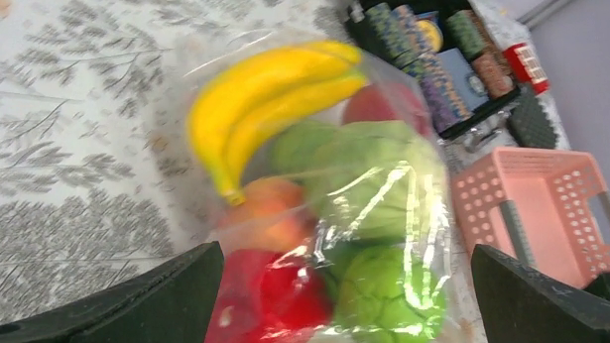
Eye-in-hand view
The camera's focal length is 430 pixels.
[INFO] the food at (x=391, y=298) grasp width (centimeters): 7.0
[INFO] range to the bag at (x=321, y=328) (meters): 0.275
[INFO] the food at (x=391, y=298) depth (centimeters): 26.4
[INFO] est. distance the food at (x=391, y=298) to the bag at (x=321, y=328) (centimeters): 5.0
